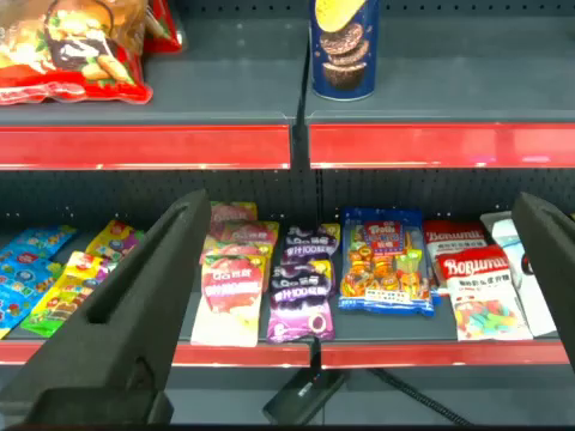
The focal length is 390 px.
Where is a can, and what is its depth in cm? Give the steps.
Location: (344, 18)
Endpoints: (312, 50), (376, 50)
Size in pixels = 376 − 312 = 64 px
Physical size ≈ 5.9 cm
Depth = focal length × physical size ÷ size in pixels = 390 × 5.9 ÷ 64 = 36.0 cm
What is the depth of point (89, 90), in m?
0.385
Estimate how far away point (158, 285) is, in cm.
9.0
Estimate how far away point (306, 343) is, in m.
0.630
